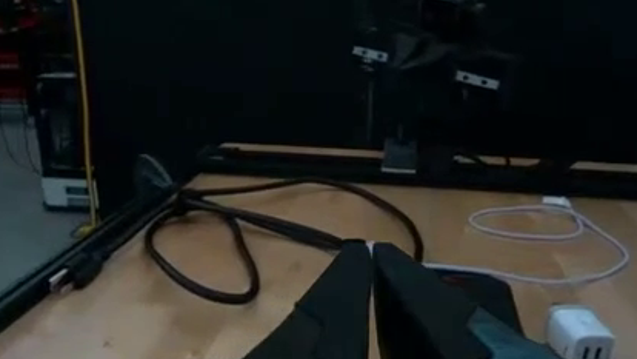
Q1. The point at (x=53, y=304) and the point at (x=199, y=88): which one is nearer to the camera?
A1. The point at (x=53, y=304).

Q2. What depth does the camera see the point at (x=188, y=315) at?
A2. 415mm.

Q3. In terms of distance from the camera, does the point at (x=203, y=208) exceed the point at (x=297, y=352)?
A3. Yes.

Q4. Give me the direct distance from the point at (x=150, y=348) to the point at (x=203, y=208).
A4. 228mm.

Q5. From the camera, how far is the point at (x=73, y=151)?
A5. 2416mm.

